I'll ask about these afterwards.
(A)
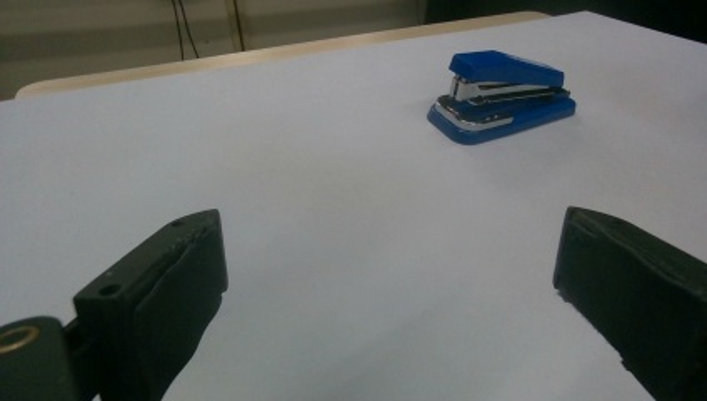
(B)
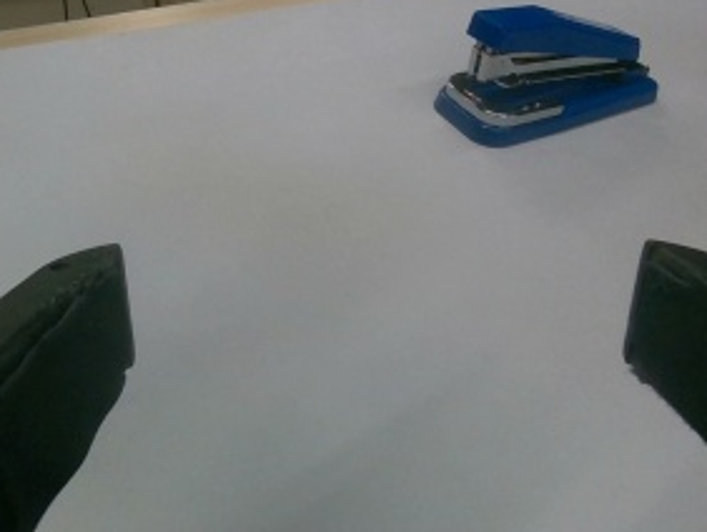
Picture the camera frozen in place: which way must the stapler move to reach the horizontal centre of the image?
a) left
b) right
a
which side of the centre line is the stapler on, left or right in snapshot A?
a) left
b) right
b
